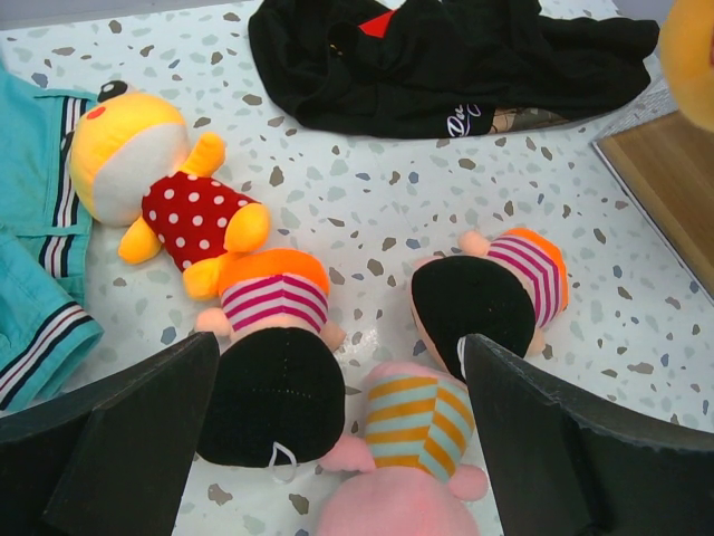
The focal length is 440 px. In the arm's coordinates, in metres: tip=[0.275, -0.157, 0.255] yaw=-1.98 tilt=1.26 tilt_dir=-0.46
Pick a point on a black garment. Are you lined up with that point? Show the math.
Black garment: pixel (452, 60)
Spot straight below the gripper: (310, 401)
Gap right in the picture ≈ 0.144 m
Gap up in the picture ≈ 0.381 m
Picture right, in the arm's axes = (cos(yaw), sin(yaw)) = (cos(-1.98), sin(-1.98)) = (-0.398, -0.917)
Picture up, in the arm's axes = (-sin(yaw), cos(yaw)) = (0.917, -0.398)
Move = gap right × picture right + gap up × picture up = 0.144 × (-0.398, -0.917) + 0.381 × (0.917, -0.398) = (0.292, -0.284) m
Goal = tip + move = (0.275, -0.157) + (0.292, -0.284) = (0.567, -0.441) m
Distance to move = √(0.292² + (-0.284)²) = 0.407 m
Lined up (within 0.02 m)? 0.407 ≥ 0.02, so no
